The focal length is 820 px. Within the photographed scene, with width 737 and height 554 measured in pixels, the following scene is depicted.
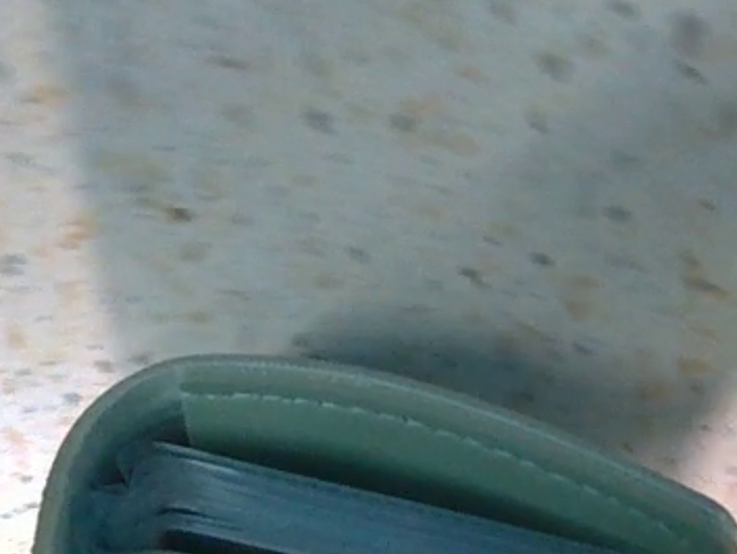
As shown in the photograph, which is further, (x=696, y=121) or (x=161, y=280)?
(x=161, y=280)

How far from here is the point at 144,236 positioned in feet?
0.337

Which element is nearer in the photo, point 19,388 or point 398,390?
point 398,390

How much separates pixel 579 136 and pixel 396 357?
3.7cm

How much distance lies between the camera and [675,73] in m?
0.080

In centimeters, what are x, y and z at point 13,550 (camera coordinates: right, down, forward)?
(-6.6, 5.1, 14.7)

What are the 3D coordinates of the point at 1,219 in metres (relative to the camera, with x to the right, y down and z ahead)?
(-0.047, -0.007, 0.106)

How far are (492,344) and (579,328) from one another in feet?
0.036

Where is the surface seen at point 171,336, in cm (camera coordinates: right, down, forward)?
(-2.7, 0.8, 11.1)

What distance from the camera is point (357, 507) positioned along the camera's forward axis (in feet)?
0.265

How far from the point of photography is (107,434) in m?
0.082

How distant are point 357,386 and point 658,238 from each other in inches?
1.46

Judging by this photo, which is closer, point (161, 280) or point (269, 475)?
point (269, 475)

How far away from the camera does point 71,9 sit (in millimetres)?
89

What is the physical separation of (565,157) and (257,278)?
0.132 feet

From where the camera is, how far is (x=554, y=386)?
104 mm

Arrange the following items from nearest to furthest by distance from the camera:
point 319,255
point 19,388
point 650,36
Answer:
1. point 650,36
2. point 319,255
3. point 19,388

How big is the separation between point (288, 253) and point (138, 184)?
0.064 ft

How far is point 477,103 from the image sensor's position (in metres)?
0.086

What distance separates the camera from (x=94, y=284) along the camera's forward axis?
0.356 feet

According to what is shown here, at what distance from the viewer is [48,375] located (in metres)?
0.120

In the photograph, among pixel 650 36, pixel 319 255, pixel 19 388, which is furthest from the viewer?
pixel 19 388
